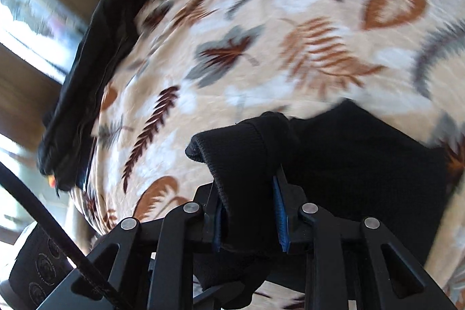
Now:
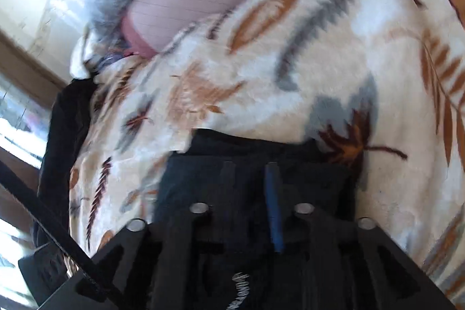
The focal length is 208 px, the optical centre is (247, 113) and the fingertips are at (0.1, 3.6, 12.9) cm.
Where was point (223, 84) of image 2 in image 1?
[361, 58]
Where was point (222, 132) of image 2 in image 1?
[364, 109]
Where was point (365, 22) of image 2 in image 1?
out of view
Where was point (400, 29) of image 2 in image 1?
out of view
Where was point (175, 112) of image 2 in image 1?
[296, 64]
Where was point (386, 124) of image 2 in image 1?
out of view
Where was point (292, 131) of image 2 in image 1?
[422, 132]
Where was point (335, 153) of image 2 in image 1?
[448, 161]
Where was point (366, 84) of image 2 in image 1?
out of view
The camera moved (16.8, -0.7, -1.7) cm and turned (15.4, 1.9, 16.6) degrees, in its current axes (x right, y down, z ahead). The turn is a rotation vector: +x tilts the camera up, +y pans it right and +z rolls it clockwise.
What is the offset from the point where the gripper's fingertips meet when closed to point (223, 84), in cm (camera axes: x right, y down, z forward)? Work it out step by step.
Match in image 1: (361, 58)
Lens distortion: too large to triangulate
Estimated depth ≈ 29.6 cm
Right of the camera = (x - centre x) × depth / focal length = (223 - 247) × 29.6 / 208 = -3.4 cm
Down from the camera = (y - centre y) × depth / focal length = (84 - 113) × 29.6 / 208 = -4.1 cm
From the fingertips = (right, down, depth) - fingertips = (-3.4, -4.1, 29.6) - (0.1, 3.6, 12.9) = (-3.5, -7.7, 16.7) cm
If I closed now, would that point be between the fingertips? no
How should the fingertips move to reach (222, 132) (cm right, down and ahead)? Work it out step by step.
Match in image 1: (364, 109)
Lens distortion: too large to triangulate
Estimated depth ≈ 24.9 cm
Right of the camera = (x - centre x) × depth / focal length = (222 - 247) × 24.9 / 208 = -3.0 cm
Down from the camera = (y - centre y) × depth / focal length = (132 - 113) × 24.9 / 208 = 2.3 cm
From the fingertips = (right, down, depth) - fingertips = (-3.0, 2.3, 24.9) - (0.1, 3.6, 12.9) = (-3.1, -1.3, 12.0) cm
If I closed now, would that point be between the fingertips? no
